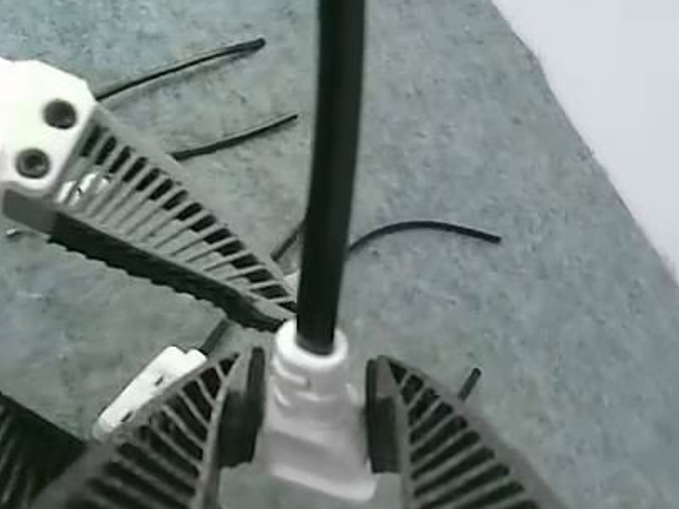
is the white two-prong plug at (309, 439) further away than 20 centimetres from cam No
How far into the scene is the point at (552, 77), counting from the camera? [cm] 58.1 centimetres
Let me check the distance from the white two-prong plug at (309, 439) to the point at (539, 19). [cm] 52.9 centimetres
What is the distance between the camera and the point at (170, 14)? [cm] 46.4 centimetres
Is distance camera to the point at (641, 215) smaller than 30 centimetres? No
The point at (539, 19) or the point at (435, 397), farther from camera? The point at (539, 19)
